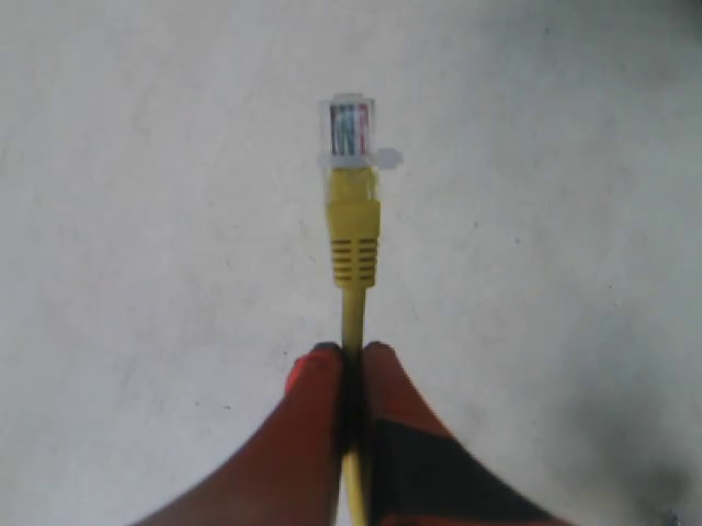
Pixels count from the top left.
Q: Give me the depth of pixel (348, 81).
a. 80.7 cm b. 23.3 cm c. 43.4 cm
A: b
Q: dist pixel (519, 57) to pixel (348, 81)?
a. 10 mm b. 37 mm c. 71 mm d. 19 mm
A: c
